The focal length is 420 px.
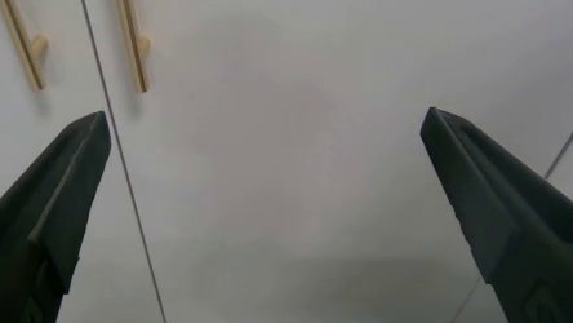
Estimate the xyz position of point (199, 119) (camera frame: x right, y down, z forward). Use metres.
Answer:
(-0.071, -0.034, 0.336)

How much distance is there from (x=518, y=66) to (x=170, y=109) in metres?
0.266

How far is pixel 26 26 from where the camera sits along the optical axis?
0.268 metres

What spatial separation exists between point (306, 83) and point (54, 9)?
0.609 feet

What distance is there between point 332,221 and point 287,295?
15.5 cm

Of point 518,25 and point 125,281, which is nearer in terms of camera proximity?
point 518,25

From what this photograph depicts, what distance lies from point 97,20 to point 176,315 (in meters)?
0.427

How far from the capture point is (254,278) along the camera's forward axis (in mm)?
509

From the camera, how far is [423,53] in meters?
0.313

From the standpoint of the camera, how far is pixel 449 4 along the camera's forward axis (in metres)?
0.289

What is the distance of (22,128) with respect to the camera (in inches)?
12.80

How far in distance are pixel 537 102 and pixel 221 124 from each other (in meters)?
0.255

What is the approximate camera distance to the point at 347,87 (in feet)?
1.075

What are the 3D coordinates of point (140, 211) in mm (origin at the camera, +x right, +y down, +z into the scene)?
(-147, 50, 409)

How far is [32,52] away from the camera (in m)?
0.274

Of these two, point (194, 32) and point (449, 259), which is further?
point (449, 259)

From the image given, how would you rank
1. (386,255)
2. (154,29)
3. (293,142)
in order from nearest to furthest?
(154,29) < (293,142) < (386,255)

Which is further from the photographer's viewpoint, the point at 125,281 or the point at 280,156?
the point at 125,281

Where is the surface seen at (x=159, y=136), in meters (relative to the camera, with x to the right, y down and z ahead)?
(-0.107, -0.021, 0.344)

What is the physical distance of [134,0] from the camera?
26.4cm

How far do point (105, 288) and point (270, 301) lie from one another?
8.27 inches

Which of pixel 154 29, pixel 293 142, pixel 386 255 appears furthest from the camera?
pixel 386 255

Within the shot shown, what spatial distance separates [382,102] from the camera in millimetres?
342
